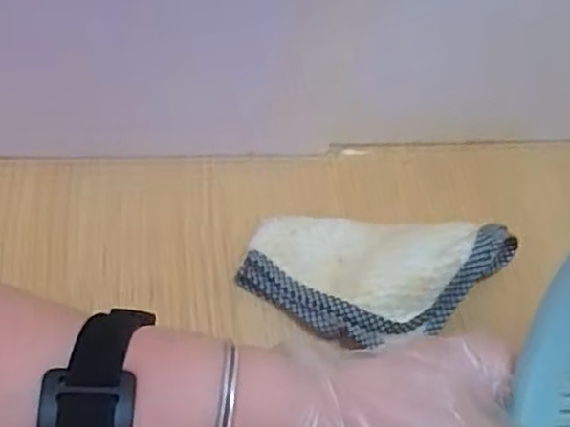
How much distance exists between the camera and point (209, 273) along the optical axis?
0.389m

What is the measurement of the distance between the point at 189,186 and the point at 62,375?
164mm

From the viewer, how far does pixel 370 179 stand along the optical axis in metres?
0.442

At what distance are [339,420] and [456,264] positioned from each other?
0.426 feet

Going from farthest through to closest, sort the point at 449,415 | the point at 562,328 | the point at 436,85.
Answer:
the point at 436,85
the point at 562,328
the point at 449,415

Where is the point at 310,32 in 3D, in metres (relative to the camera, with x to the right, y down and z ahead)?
(0.015, -0.107, 0.412)

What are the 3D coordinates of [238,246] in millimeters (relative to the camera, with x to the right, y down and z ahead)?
(-27, 19, 403)

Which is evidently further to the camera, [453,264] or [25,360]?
[453,264]

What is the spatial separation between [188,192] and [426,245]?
0.454ft

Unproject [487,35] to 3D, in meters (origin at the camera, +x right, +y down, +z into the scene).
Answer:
(0.129, -0.113, 0.451)

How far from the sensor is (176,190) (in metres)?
0.406

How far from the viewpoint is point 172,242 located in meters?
0.390

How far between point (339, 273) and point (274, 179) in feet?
0.285

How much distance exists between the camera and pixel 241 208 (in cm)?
41.6

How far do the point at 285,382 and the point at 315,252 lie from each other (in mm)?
114

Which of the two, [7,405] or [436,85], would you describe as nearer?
[7,405]

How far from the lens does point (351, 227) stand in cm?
39.6

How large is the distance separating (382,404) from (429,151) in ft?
0.721

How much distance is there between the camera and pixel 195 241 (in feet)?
1.297

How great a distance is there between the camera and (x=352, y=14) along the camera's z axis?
0.408 m

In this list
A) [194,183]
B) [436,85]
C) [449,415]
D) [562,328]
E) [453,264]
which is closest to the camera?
[449,415]

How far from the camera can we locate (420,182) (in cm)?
44.2

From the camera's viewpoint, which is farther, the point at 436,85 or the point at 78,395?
the point at 436,85
